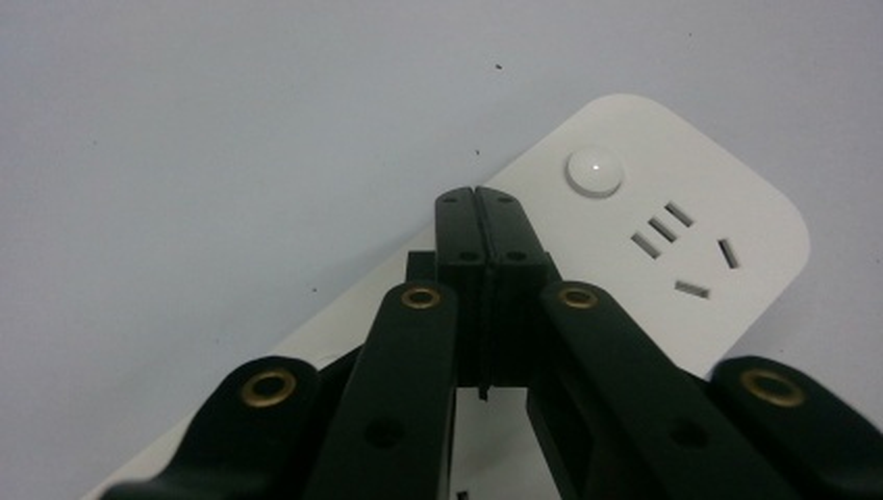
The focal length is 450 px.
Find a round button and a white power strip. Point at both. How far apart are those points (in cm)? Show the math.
Round button: at (594, 169), depth ≈ 11.5 cm
White power strip: at (667, 240), depth ≈ 10.9 cm
Gap across the image ≈ 2.4 cm
Depth gap = 11.5 − 10.9 = 0.6 cm
Distance = √(gap across the image² + depth gap²) = √(2.4² + 0.6²) = 2.5 cm
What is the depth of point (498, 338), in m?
0.083
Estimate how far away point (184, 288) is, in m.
0.144
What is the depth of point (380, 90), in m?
0.173
